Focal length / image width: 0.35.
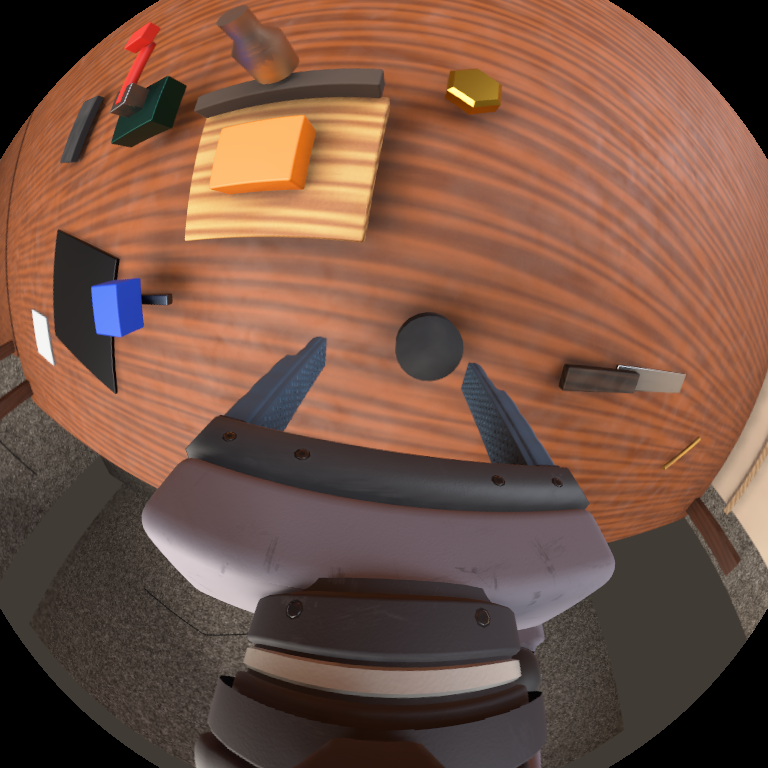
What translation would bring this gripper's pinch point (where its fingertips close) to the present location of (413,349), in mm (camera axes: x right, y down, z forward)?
(14, -11, 0)

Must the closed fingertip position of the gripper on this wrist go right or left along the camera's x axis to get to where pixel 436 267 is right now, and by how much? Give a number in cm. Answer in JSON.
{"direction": "right", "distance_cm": 3.7}

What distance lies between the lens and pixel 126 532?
4.876 ft

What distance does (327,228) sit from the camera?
172 mm

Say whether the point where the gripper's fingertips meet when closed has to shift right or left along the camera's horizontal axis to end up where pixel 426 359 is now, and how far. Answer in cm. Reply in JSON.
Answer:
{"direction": "right", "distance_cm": 2.4}

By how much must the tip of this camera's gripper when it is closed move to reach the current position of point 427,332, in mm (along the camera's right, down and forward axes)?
(24, -24, -6)

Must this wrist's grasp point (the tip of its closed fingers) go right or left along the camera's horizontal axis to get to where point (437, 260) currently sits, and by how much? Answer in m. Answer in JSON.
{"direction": "right", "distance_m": 0.038}

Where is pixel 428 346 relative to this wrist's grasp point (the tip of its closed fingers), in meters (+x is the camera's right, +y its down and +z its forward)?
(0.025, -0.013, -0.001)

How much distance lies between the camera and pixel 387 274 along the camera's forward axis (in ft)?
0.742

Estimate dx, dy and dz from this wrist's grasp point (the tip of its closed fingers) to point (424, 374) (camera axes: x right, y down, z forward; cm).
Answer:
(2.3, 0.8, 1.0)

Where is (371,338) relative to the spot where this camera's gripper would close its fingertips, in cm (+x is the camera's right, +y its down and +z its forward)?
(-2.2, -2.8, 4.6)

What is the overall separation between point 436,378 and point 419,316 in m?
0.054

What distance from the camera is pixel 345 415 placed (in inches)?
11.54

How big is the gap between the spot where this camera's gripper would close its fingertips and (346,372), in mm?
79

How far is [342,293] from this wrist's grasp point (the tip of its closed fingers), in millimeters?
87

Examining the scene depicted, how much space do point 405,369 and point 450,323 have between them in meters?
0.053

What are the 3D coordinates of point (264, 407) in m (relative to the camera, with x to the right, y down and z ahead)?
(-0.051, 0.010, 0.107)

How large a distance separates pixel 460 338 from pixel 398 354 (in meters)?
0.052

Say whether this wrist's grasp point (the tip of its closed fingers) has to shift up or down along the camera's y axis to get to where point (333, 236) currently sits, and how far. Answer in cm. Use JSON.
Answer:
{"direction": "up", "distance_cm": 9.2}

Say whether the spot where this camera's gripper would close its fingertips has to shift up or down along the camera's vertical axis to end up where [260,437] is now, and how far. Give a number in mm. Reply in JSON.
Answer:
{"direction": "down", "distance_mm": 32}
